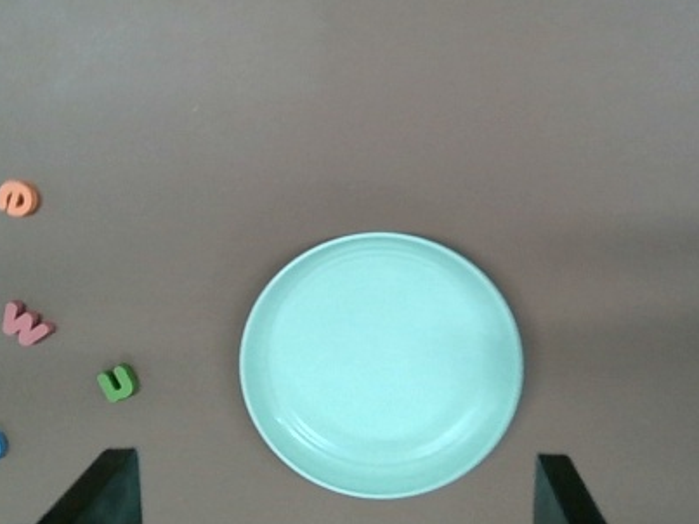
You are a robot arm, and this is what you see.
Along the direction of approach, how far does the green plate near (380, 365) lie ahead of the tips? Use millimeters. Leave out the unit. 325
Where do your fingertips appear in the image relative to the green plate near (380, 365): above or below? below
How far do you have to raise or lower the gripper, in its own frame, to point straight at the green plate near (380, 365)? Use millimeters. down by 82
